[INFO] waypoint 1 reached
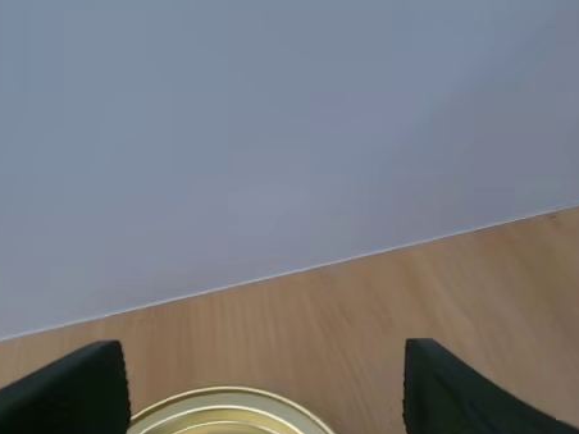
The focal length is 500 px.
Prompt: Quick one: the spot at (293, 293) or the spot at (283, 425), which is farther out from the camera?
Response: spot at (293, 293)

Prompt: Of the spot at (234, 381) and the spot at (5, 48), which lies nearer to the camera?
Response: spot at (5, 48)

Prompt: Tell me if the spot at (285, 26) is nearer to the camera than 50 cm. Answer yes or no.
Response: Yes.

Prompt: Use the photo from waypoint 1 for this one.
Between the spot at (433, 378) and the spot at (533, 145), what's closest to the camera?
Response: spot at (433, 378)

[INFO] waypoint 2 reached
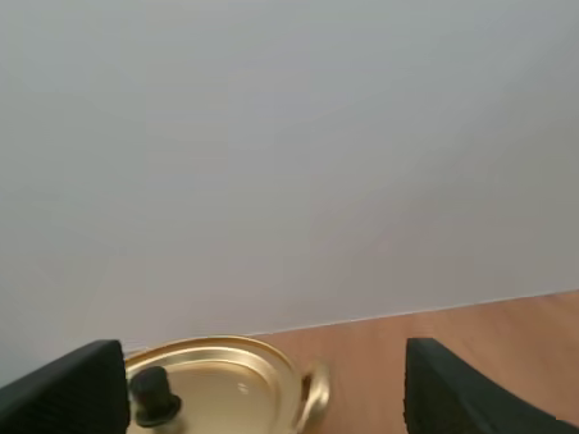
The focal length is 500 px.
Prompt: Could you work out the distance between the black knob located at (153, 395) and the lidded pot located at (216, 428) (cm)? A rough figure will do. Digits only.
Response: 4

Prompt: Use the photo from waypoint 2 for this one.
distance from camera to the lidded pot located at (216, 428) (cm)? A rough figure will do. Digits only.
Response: 27

